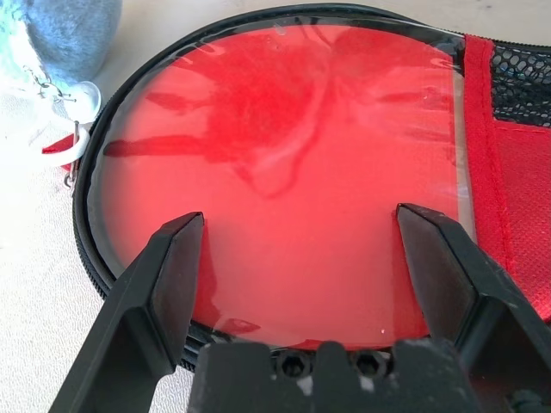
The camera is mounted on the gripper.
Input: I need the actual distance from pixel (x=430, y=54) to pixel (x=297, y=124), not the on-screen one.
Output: Looks like 74 mm.
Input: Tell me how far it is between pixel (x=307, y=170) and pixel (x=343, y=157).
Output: approx 16 mm
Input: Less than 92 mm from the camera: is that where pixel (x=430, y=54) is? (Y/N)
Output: N
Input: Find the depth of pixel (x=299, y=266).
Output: I'd estimate 123 mm.
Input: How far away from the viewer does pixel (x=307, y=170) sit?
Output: It's 139 mm away.
